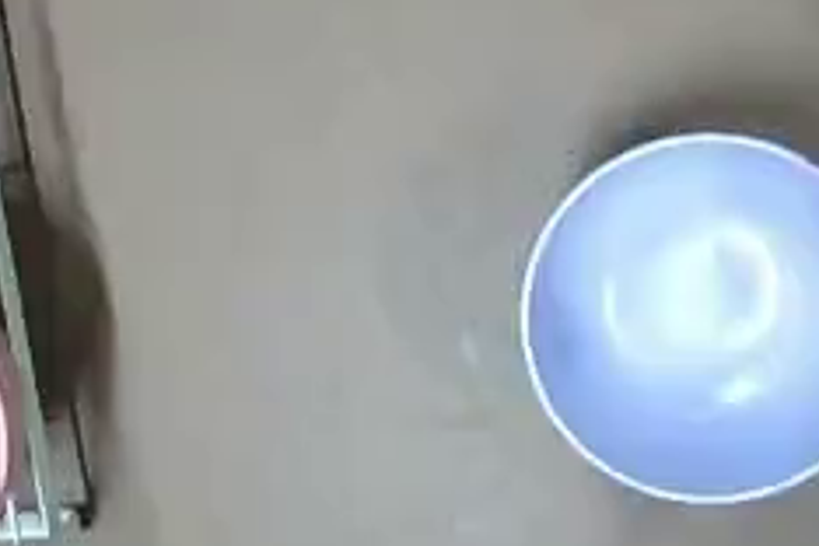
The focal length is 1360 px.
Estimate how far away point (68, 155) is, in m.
0.56
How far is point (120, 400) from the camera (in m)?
0.57
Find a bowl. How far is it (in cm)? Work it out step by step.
Location: (712, 316)
Opposite edges: (710, 134), (710, 505)
Size in pixels = 505 - 134 = 371 px
Actual size ≈ 13.8 cm
Distance = focal length * actual size / size in pixels = 1360 * 13.8 / 371 = 50.6 cm
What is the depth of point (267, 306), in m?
0.56
